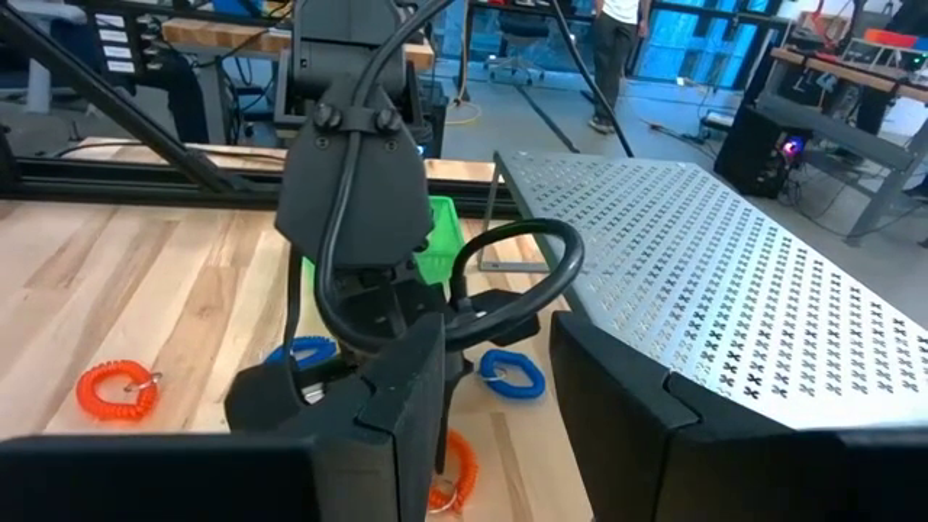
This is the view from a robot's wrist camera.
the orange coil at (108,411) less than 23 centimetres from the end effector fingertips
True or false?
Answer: false
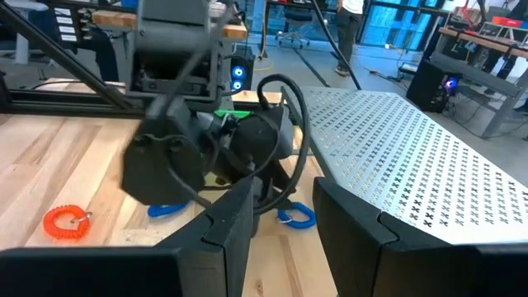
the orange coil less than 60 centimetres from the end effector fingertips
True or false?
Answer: true
